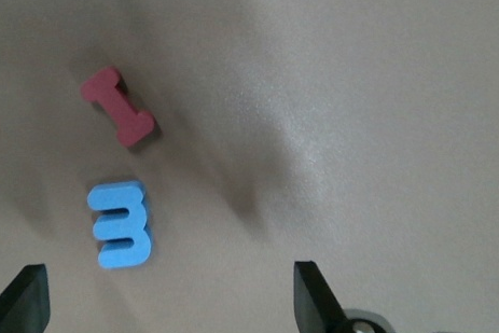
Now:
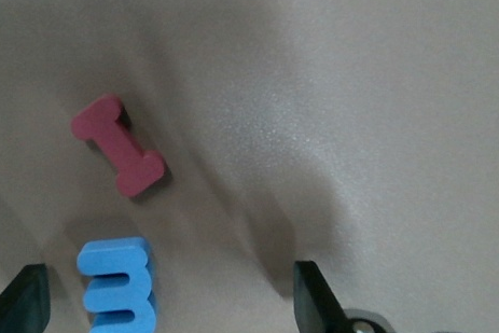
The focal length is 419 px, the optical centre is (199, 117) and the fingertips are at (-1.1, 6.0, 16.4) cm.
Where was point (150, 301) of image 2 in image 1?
[146, 230]
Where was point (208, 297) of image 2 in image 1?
[193, 228]
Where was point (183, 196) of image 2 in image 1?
[170, 146]
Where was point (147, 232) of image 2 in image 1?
[142, 175]
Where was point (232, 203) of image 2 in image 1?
[210, 153]
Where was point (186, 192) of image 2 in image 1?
[172, 143]
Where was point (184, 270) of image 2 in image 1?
[172, 205]
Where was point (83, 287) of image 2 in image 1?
[92, 220]
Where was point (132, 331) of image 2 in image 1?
[132, 254]
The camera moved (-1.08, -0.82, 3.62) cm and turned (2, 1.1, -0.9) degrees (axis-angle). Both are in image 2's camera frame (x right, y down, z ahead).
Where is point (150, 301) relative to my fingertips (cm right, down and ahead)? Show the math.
In image 1: (146, 230)
Lens distortion: small
Corrected for the turn = (146, 230) rotated by (-2, -1.1, 0.9) degrees = (135, 245)
Disparity in y = 245 − 301 = -56 px
Pixels from centre = 245 − 117 = 128 px
Depth = (focal length × move down − pixels from centre × move ahead) ÷ disparity = (419 × (-0.82) − 128 × 3.62) ÷ (-56) = (-343.58 − 463.36) ÷ (-56) = -806.94 ÷ (-56) = 14.4 cm
Right of the camera = (x − centre x) × depth ÷ focal length = (150 − 199) × 14.4 ÷ 419 = -1.7 cm
Down from the camera = (y − centre y) × depth ÷ focal length = (301 − 117) × 14.4 ÷ 419 = 6.3 cm
Offset = (right, down, depth) − fingertips = (-1.7, 6.3, 14.4) − (-1.1, 6.0, 16.4) = (-0.6, 0.3, -2.0) cm
Between the fingers? yes
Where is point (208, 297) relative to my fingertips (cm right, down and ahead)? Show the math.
In image 1: (193, 228)
Lens distortion: small
Corrected for the turn = (193, 228) rotated by (-2, -1.1, 0.9) degrees = (183, 244)
Disparity in y = 244 − 297 = -53 px
Pixels from centre = 244 − 117 = 127 px
Depth = (focal length × move down − pixels from centre × move ahead) ÷ disparity = (419 × (-0.82) − 127 × 3.62) ÷ (-53) = (-343.58 − 459.74) ÷ (-53) = -803.32 ÷ (-53) = 15.2 cm
Right of the camera = (x − centre x) × depth ÷ focal length = (208 − 199) × 15.2 ÷ 419 = 0.3 cm
Down from the camera = (y − centre y) × depth ÷ focal length = (297 − 117) × 15.2 ÷ 419 = 6.5 cm
Offset = (right, down, depth) − fingertips = (0.3, 6.5, 15.2) − (-1.1, 6.0, 16.4) = (1.4, 0.5, -1.2) cm
Between the fingers? yes
